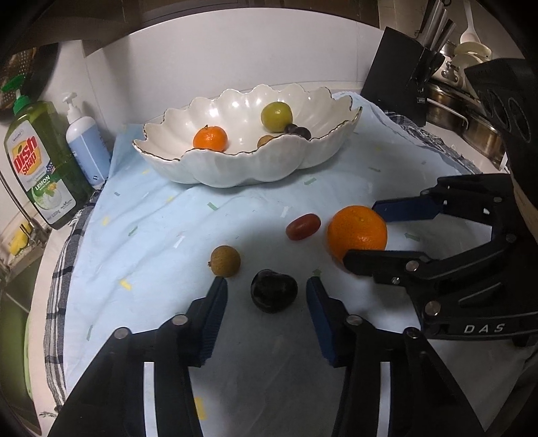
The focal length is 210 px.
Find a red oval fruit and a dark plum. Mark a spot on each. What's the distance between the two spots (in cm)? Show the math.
Red oval fruit: pixel (302, 227), depth ≈ 15.8 cm
Dark plum: pixel (274, 290), depth ≈ 11.6 cm
Gap in the image plane ≈ 4.4 cm
Depth gap = 15.8 - 11.6 = 4.2 cm
Straight-line distance = √(gap in the image plane² + depth gap²) = √(4.4² + 4.2²) = 6.1 cm
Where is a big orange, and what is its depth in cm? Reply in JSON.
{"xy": [357, 233], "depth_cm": 12.4}
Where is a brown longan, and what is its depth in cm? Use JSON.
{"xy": [225, 261], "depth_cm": 13.8}
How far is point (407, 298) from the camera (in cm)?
11.6
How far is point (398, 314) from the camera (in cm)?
11.0
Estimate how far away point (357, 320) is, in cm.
7.3
